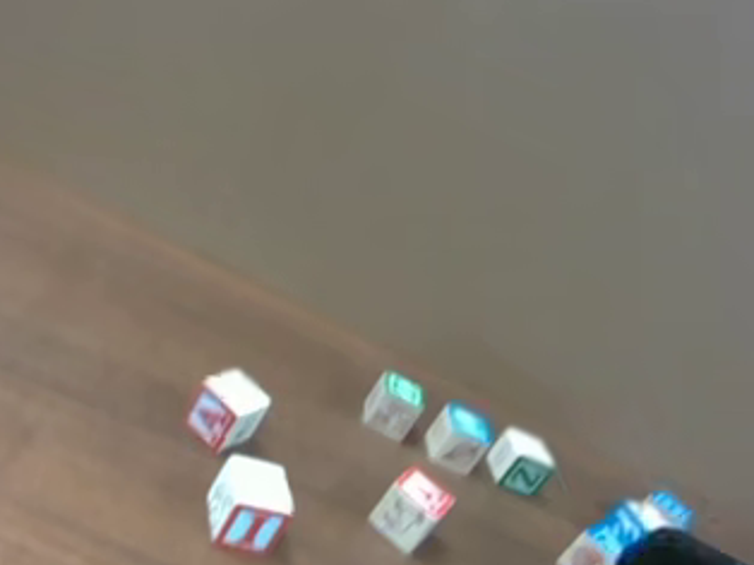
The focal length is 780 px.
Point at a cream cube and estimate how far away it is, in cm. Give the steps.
Location: (416, 501)
Edge pixels: (388, 537), (434, 481)
Apparent size = sqrt((434 - 388)**2 + (537 - 481)**2) = 72 px
Real size ~ 4.0 cm
Depth = focal length * real size / apparent size = 780 * 4.0 / 72 = 43.3 cm
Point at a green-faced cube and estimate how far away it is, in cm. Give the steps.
Location: (517, 460)
Edge pixels: (497, 439), (543, 485)
Apparent size = sqrt((543 - 497)**2 + (485 - 439)**2) = 65 px
Real size ~ 4.3 cm
Depth = focal length * real size / apparent size = 780 * 4.3 / 65 = 51.6 cm
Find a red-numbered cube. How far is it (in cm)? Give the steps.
Location: (246, 498)
Edge pixels: (238, 550), (261, 459)
Apparent size = sqrt((261 - 238)**2 + (550 - 459)**2) = 94 px
Real size ~ 4.4 cm
Depth = focal length * real size / apparent size = 780 * 4.4 / 94 = 36.5 cm
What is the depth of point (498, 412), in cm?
64.7
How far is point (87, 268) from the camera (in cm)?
53.5
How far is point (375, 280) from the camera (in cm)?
63.2
